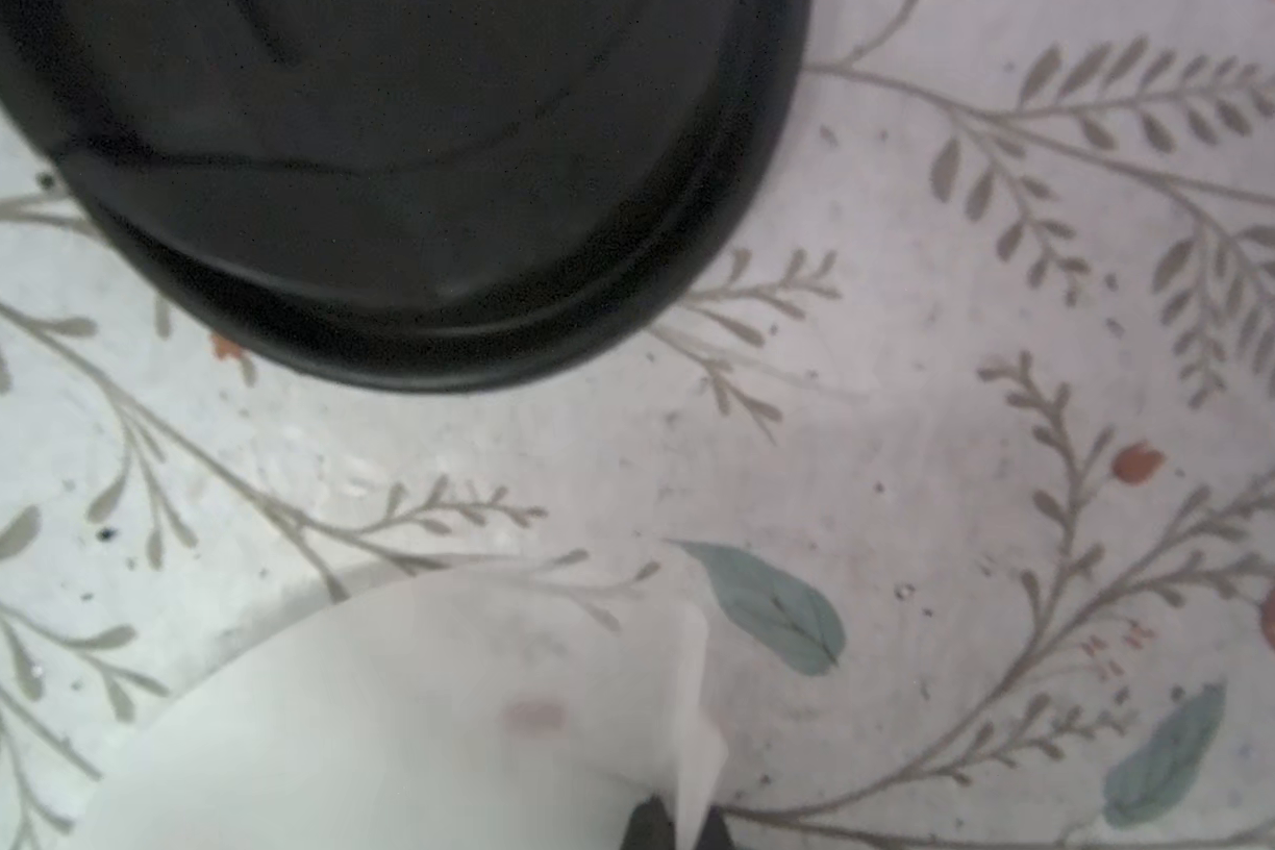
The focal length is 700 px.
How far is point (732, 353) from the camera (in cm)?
9.1
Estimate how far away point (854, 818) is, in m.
0.102
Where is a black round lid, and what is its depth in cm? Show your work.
Pixel: (397, 83)
Opposite edges: (11, 113), (783, 113)
Apparent size = 783 - 11 = 772 px
Physical size ≈ 7.4 cm
Depth = focal length · physical size / apparent size = 700 · 7.4 / 772 = 6.7 cm
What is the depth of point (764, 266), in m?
0.089
